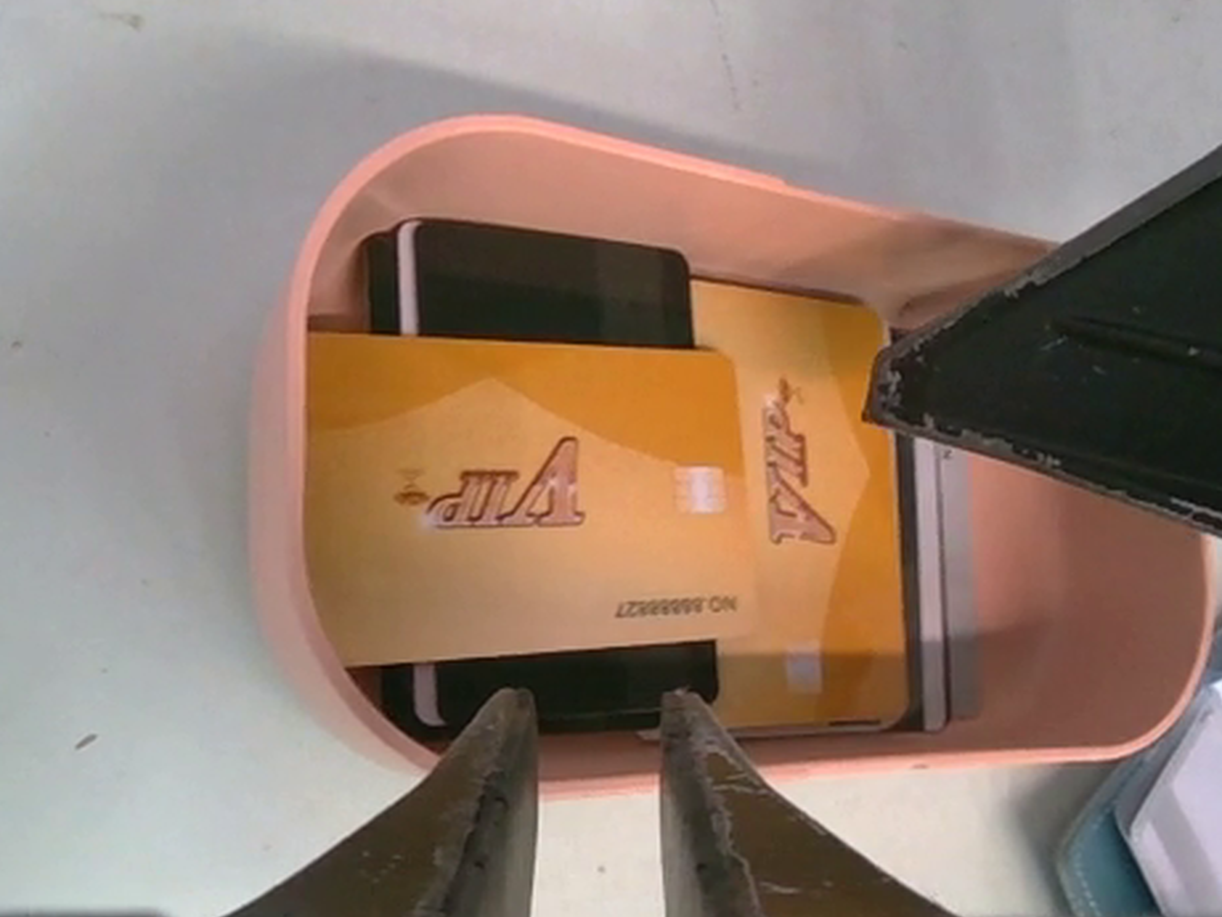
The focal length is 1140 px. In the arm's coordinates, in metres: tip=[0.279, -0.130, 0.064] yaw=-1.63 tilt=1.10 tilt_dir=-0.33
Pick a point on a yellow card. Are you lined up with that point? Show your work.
Yellow card: pixel (528, 473)
Going straight down, the gripper lands at: (444, 726)
Gap right in the image ≈ 0.008 m
Gap up in the image ≈ 0.043 m
Image right, in the arm's axes = (cos(yaw), sin(yaw)) = (cos(-1.63), sin(-1.63)) = (-0.059, -0.998)
Image up, in the arm's axes = (-sin(yaw), cos(yaw)) = (0.998, -0.059)
Move = gap right × image right + gap up × image up = 0.008 × (-0.059, -0.998) + 0.043 × (0.998, -0.059) = (0.042, -0.011) m
New position = tip + move = (0.279, -0.130) + (0.042, -0.011) = (0.321, -0.141) m
Length of the move = √(0.042² + (-0.011)²) = 0.043 m
Lined up (within 0.02 m)? 0.043 ≥ 0.02, so no
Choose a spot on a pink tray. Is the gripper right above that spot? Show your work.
Pink tray: pixel (1090, 571)
Going straight down, the gripper lands at: (444, 726)
Gap right in the image ≈ 0.135 m
Gap up in the image ≈ 0.033 m
Image right, in the arm's axes = (cos(yaw), sin(yaw)) = (cos(-1.63), sin(-1.63)) = (-0.059, -0.998)
Image up, in the arm's axes = (-sin(yaw), cos(yaw)) = (0.998, -0.059)
Move = gap right × image right + gap up × image up = 0.135 × (-0.059, -0.998) + 0.033 × (0.998, -0.059) = (0.025, -0.137) m
New position = tip + move = (0.279, -0.130) + (0.025, -0.137) = (0.304, -0.267) m
Length of the move = √(0.025² + (-0.137)²) = 0.139 m
Lined up (within 0.02 m)? 0.139 ≥ 0.02, so no
